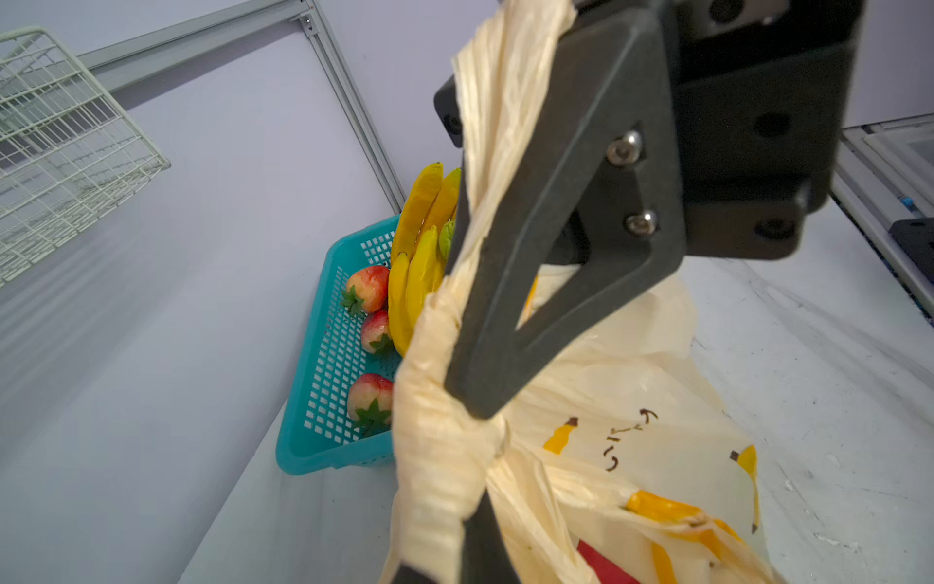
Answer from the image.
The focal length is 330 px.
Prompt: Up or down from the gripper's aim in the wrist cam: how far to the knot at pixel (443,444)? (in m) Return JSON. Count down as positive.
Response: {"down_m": -0.029}

